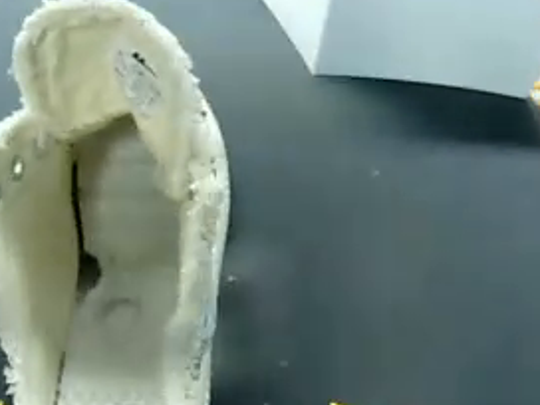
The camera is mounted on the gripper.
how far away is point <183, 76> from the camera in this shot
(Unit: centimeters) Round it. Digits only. 13
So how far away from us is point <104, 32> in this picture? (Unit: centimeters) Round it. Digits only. 13
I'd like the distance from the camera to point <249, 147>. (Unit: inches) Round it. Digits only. 11
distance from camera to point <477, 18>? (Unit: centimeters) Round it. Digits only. 33
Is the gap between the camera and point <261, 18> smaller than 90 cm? yep
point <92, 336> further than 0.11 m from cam yep
